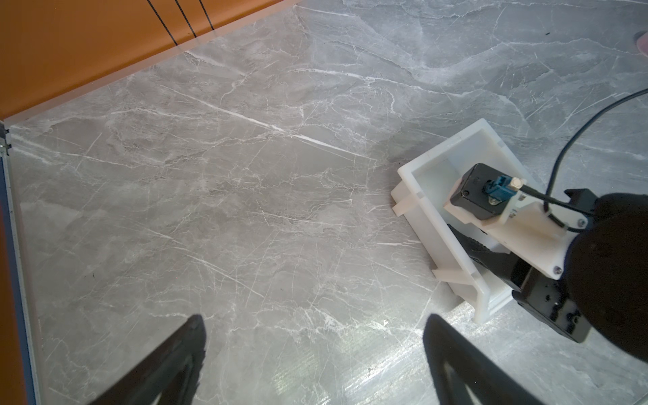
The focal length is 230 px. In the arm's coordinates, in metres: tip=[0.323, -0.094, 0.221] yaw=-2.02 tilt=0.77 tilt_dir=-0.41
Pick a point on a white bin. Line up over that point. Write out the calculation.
White bin: at (419, 204)
Spot straight below the gripper: (321, 291)
Offset right in the picture: about 0.109 m
Offset up in the picture: about 0.088 m
Picture right, in the arm's axes = (cos(yaw), sin(yaw)) = (cos(-2.02), sin(-2.02)) = (-0.434, -0.901)
Picture up, in the arm's axes = (-sin(yaw), cos(yaw)) = (0.901, -0.434)
Move = offset right * picture right + offset up * picture up = 0.109 * (-0.434, -0.901) + 0.088 * (0.901, -0.434) = (0.032, -0.136) m
Target = tip + move = (0.323, -0.094) + (0.032, -0.136) = (0.355, -0.230) m
Length of the move = sqrt(0.032^2 + (-0.136)^2) = 0.140 m
Lined up before the move (within 0.02 m)? 0.140 >= 0.02, so no
